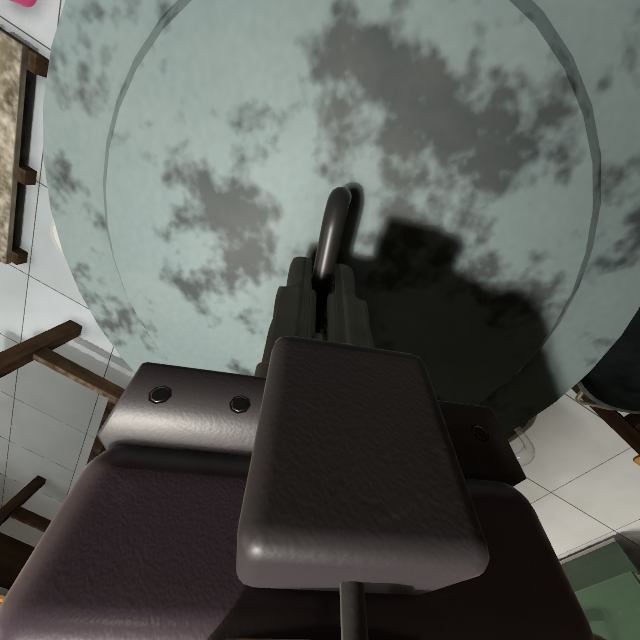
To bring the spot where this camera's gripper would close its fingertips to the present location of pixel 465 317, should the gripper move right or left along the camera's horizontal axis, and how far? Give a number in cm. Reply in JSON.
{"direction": "right", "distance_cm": 8.9}

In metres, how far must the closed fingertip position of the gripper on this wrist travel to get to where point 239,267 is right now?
0.053

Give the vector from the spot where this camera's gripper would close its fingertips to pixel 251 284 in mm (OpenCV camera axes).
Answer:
(-42, -2, 22)

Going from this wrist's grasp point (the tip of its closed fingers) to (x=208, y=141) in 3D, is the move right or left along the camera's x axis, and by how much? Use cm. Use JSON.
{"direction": "left", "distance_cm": 5.7}

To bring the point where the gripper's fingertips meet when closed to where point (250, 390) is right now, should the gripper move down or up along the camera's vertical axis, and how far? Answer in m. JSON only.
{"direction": "down", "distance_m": 0.038}

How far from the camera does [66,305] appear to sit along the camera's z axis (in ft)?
3.976

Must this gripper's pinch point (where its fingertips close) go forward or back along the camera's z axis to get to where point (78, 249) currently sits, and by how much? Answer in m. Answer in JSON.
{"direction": "forward", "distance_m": 0.045}

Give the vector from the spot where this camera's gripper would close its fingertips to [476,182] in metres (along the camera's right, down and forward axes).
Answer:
(0.079, -0.048, -0.013)

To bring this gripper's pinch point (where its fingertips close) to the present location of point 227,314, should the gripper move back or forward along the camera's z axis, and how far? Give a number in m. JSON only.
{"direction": "forward", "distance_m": 0.035}

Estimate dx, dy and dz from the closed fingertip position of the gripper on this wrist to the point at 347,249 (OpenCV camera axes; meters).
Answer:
(0.016, -0.019, 0.005)

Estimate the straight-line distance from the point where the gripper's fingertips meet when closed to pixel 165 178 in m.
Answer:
0.104

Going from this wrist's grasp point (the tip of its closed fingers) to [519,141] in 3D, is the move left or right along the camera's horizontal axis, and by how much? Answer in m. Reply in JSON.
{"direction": "right", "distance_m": 0.095}

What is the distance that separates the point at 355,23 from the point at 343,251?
0.098m

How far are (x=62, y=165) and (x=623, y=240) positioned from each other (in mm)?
332

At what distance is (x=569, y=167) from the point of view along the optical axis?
139 millimetres

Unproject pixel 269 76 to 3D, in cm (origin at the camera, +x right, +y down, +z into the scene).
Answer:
(-2.4, -11.5, 13.6)

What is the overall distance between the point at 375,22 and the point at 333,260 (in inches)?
4.07

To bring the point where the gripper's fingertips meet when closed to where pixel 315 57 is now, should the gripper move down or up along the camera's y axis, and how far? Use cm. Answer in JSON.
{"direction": "up", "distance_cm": 9.9}

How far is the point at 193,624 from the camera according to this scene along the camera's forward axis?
0.040 meters

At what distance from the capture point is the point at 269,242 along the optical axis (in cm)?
16.6
